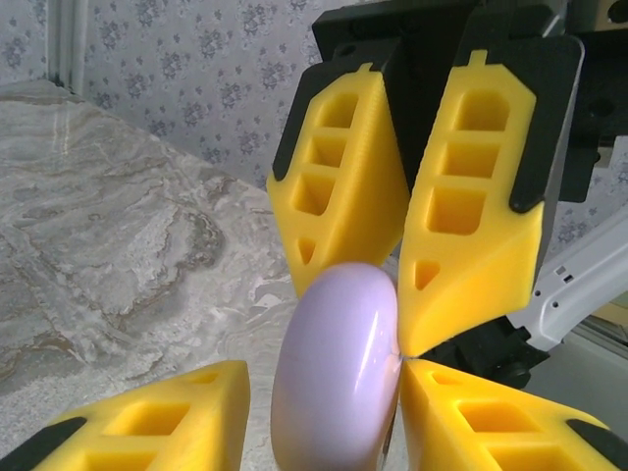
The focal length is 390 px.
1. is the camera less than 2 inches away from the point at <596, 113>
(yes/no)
no
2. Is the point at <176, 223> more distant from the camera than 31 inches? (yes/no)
no
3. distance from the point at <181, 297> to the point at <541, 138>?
16.3 inches
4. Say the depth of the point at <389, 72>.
4.1 inches
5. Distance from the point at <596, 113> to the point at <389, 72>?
2.4 inches
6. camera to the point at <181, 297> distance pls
16.9 inches
